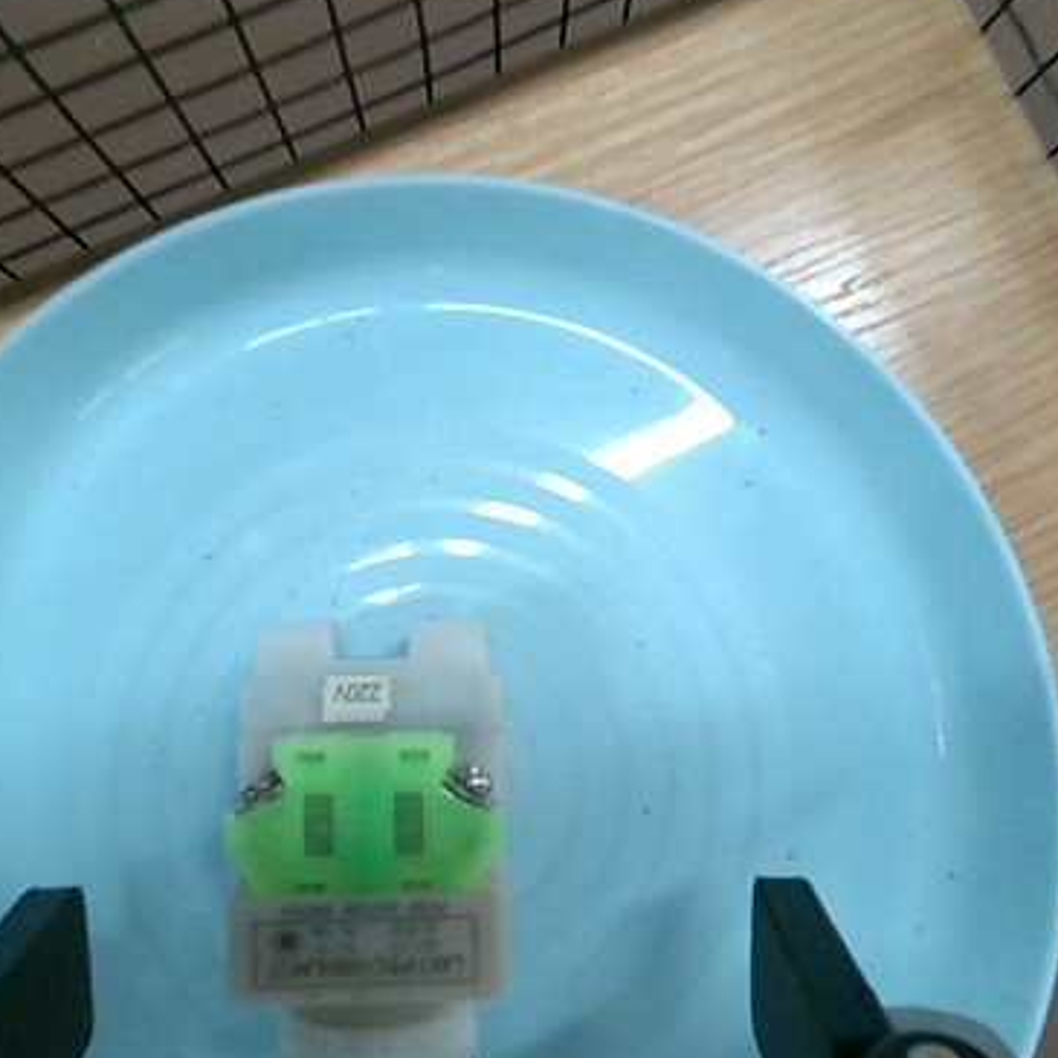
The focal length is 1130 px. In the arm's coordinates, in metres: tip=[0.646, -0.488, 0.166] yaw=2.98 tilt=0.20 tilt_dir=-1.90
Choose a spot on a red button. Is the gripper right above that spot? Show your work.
Red button: at (366, 833)
Going straight down, the gripper lands at: (428, 903)
Offset right in the image ≈ -0.007 m
Offset up in the image ≈ 0.014 m
Image right, in the arm's axes = (cos(yaw), sin(yaw)) = (cos(2.98), sin(2.98)) = (-0.987, 0.161)
Image up, in the arm's axes = (-sin(yaw), cos(yaw)) = (-0.161, -0.987)
Move = offset right × image right + offset up × image up = -0.007 × (-0.987, 0.161) + 0.014 × (-0.161, -0.987) = (0.005, -0.015) m
Target = tip + move = (0.646, -0.488) + (0.005, -0.015) = (0.651, -0.503) m
Distance to move = √(0.005² + (-0.015)²) = 0.016 m
Lined up (within 0.02 m)? 0.016 < 0.02, so yes
